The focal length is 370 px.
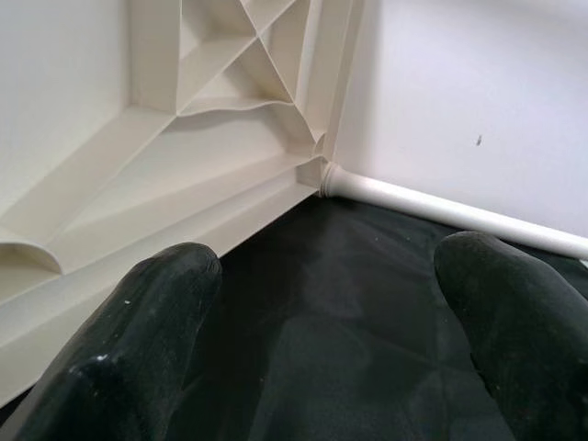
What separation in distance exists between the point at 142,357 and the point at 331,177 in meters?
0.487

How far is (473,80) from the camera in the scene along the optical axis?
0.464 metres

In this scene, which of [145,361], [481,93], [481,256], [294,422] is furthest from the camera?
[481,93]

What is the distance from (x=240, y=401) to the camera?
0.211m

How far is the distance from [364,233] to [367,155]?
0.115 meters

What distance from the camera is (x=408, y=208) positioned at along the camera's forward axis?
52.3 cm

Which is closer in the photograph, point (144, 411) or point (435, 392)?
point (144, 411)

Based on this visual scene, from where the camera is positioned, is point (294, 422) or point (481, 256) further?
point (294, 422)

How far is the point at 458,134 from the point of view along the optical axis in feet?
1.596

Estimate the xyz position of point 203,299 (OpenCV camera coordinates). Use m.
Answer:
(-0.021, 0.020, 0.089)

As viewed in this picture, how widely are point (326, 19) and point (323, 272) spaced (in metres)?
0.293

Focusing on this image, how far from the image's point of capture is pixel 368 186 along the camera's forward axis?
52.9cm

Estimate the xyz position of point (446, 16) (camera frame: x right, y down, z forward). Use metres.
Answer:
(0.188, -0.241, 0.446)

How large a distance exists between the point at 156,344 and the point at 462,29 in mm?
510

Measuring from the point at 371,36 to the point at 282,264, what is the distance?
31.2 cm

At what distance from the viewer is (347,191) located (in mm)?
538

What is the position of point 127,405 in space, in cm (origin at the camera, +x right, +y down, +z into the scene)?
(-2.7, 3.1, 6.0)

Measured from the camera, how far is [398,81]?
48.5cm

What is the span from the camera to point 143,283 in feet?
0.238

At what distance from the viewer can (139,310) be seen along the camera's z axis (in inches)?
2.61

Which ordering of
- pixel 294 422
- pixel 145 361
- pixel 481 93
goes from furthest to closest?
pixel 481 93
pixel 294 422
pixel 145 361

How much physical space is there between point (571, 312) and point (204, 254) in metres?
0.076
